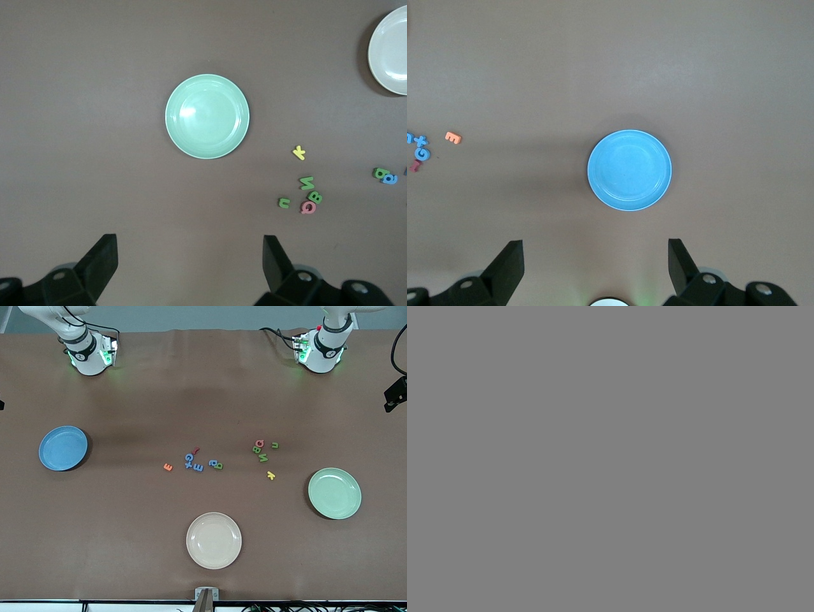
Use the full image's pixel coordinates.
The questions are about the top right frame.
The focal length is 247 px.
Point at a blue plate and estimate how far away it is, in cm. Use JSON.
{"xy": [629, 170], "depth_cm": 59.5}
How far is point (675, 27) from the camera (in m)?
0.529
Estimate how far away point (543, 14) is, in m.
0.533
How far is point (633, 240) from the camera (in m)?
0.637
